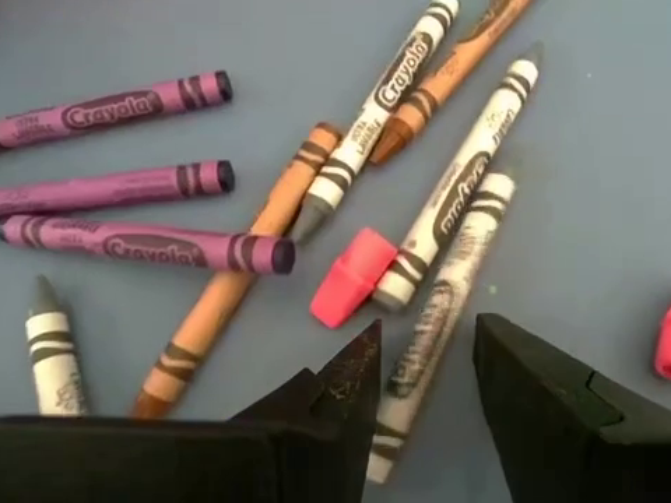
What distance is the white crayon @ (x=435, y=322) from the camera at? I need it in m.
Depth: 0.101 m.
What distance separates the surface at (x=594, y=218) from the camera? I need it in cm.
It's about 10.8 cm away.
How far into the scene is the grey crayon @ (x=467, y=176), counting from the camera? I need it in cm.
Somewhere near 11.1 cm.
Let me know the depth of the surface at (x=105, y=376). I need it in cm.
Approximately 11.6 cm.
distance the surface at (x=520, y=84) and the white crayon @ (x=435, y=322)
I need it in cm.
My estimate is 6.9 cm.
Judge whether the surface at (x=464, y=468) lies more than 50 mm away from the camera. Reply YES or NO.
YES
